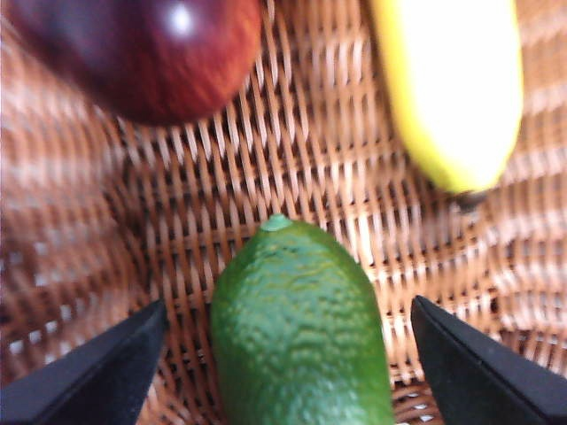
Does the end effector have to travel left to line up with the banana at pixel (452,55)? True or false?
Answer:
false
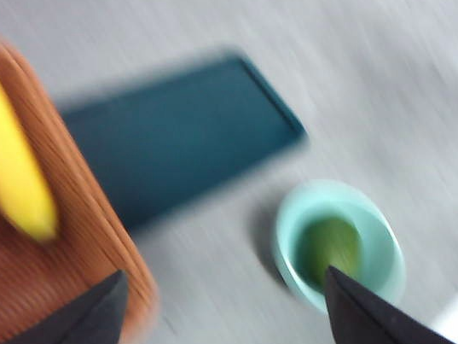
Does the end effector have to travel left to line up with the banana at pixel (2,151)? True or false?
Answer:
true
